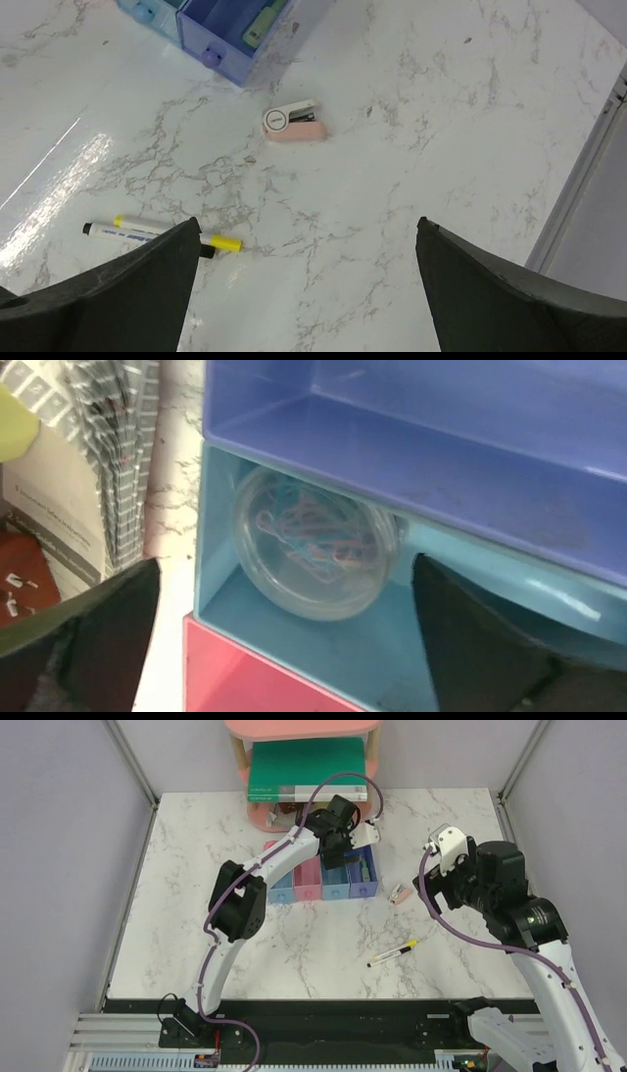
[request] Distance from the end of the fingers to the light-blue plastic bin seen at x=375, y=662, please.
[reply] Looks like 5.0 cm.
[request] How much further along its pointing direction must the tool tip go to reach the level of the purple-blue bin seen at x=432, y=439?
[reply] Something like 3.7 cm.
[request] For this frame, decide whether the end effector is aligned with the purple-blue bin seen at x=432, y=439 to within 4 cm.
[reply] No
